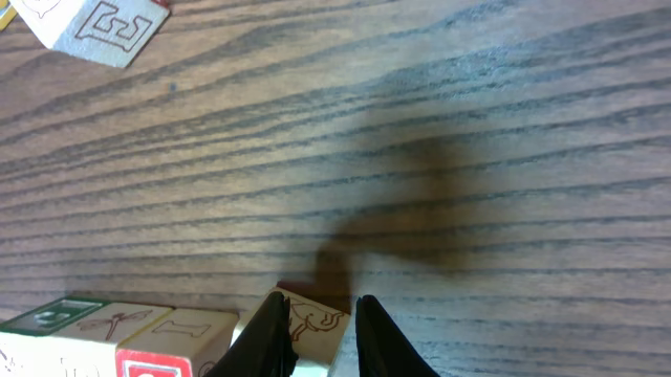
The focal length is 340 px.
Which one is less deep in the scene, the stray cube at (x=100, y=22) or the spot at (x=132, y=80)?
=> the stray cube at (x=100, y=22)
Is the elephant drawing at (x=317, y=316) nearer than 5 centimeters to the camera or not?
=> no
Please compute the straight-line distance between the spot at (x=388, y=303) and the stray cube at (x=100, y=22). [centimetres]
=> about 13.3 centimeters
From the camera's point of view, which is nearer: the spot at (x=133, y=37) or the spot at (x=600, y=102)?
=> the spot at (x=600, y=102)
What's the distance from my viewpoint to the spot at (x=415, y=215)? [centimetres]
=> about 11.2 centimeters
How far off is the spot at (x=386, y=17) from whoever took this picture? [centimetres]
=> about 10.8 centimeters
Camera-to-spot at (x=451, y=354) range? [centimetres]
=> about 11.5 centimeters
